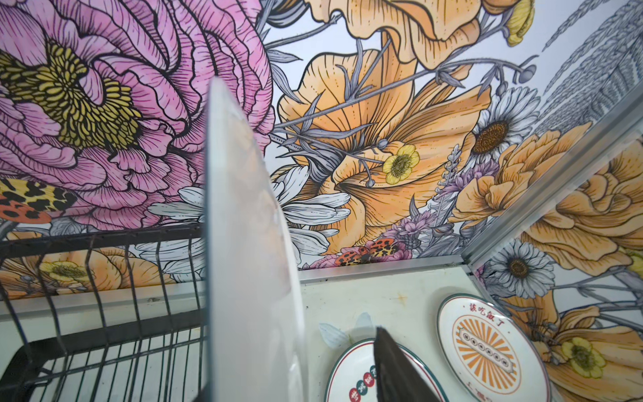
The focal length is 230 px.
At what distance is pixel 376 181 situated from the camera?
0.36 meters

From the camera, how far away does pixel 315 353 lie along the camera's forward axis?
37.3cm

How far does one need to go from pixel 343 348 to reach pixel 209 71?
413mm

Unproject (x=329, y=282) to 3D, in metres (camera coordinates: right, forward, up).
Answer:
(0.029, 0.465, -0.136)

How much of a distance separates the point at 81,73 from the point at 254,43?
15.0cm

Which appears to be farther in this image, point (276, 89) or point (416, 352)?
point (416, 352)

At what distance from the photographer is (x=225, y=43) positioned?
0.20 m

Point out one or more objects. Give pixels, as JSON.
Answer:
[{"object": "upright plate", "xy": [250, 261]}]

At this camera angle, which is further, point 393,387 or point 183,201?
point 183,201

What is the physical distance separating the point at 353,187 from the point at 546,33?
0.27 m

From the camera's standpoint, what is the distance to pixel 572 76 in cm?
30.0

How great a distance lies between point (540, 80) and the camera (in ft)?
0.97

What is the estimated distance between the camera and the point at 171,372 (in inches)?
12.72

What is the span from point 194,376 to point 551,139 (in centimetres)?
66.3

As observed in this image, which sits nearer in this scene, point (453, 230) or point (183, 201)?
point (183, 201)

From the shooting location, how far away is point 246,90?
231 millimetres

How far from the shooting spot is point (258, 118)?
0.25 meters

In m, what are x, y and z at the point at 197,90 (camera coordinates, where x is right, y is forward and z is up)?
(-0.116, 0.222, 0.113)
